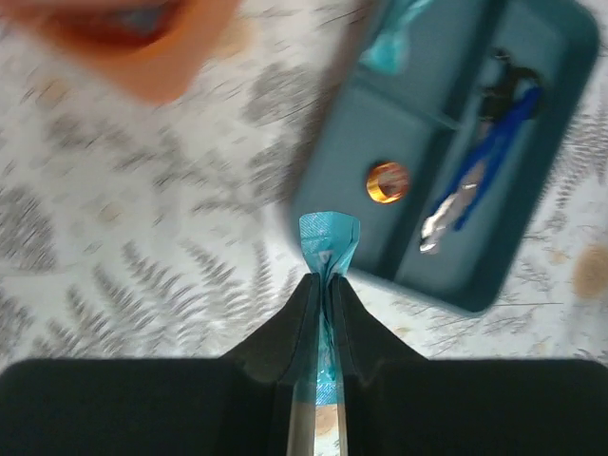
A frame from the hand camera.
| estimated depth of the teal packet at x=393, y=42 | 0.236m. |
| estimated depth of the surface at x=542, y=371 | 0.032m. |
| estimated depth of the surface at x=593, y=209 | 0.310m. |
